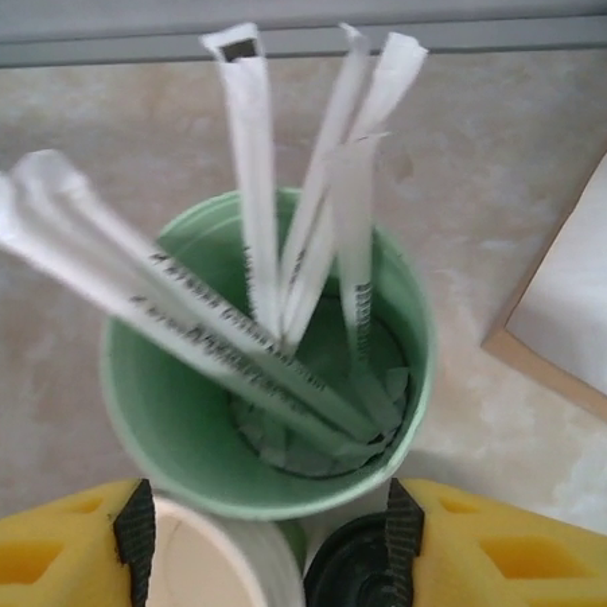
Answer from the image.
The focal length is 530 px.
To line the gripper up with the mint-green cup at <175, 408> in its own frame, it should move 4 cm to the left and 6 cm down.
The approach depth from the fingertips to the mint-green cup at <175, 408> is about 11 cm.
